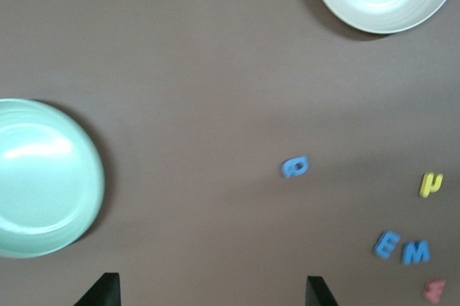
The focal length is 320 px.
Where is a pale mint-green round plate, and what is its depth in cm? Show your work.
Position in the image: (37, 172)
Edge pixels: (37, 102), (37, 255)
Size in the image = 255 - 102 = 153 px
Physical size: about 19.5 cm
Depth = focal length * physical size / size in the image = 320 * 19.5 / 153 = 40.8 cm
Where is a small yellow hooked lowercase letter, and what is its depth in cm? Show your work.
Position in the image: (431, 184)
Edge pixels: (428, 195), (434, 173)
Size in the image = sqrt((434 - 428)^2 + (195 - 173)^2) = 23 px
Physical size: about 3.2 cm
Depth = focal length * physical size / size in the image = 320 * 3.2 / 23 = 44.5 cm
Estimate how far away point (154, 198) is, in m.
0.429
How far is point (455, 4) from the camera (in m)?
0.421
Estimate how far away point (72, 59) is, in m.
0.393
